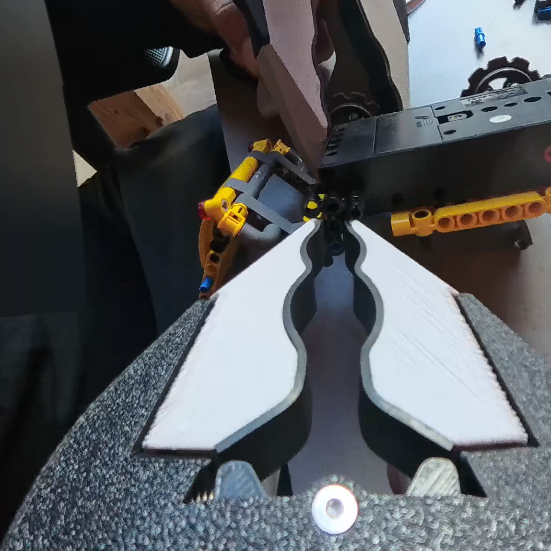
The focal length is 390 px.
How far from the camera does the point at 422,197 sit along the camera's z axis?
0.461 feet

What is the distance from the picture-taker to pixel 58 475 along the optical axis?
67 mm

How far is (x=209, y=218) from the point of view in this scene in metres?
0.169

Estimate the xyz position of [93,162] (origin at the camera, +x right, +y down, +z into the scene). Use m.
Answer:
(-0.226, -0.150, 0.544)

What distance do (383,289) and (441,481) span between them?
49 mm

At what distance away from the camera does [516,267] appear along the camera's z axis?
0.170 metres

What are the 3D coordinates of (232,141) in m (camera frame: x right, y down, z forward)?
(-0.026, -0.094, 0.271)

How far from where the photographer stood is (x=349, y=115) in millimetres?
206

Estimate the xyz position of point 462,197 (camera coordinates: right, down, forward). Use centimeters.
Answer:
(7.3, -3.0, 13.6)

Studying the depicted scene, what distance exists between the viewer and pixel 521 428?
61 millimetres

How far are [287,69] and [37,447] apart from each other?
0.859 ft

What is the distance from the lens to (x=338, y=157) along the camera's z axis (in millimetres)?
148

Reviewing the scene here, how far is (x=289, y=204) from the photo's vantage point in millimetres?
223

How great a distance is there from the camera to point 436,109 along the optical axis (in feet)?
0.524
